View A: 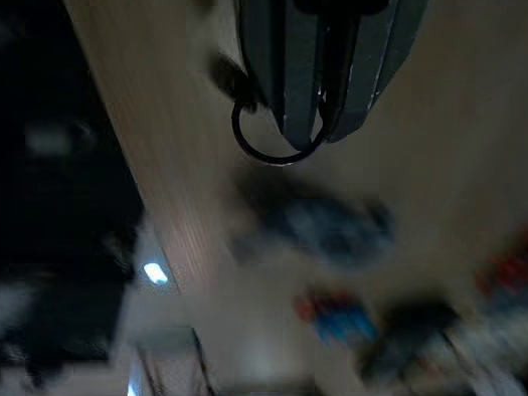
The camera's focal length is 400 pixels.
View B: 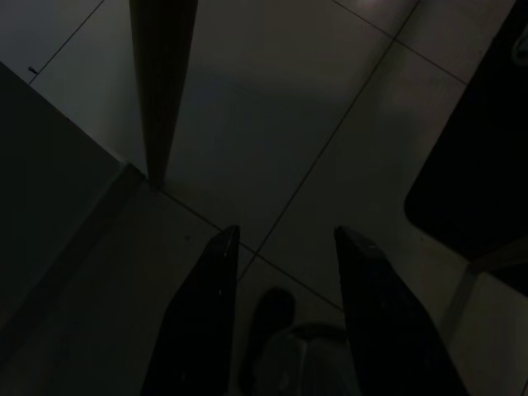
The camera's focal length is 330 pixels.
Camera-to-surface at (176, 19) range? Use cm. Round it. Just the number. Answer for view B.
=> 24
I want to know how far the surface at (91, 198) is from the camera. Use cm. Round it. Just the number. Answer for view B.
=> 54
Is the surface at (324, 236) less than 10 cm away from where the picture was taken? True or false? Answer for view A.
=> False.
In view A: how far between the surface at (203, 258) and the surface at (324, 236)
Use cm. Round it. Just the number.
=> 10
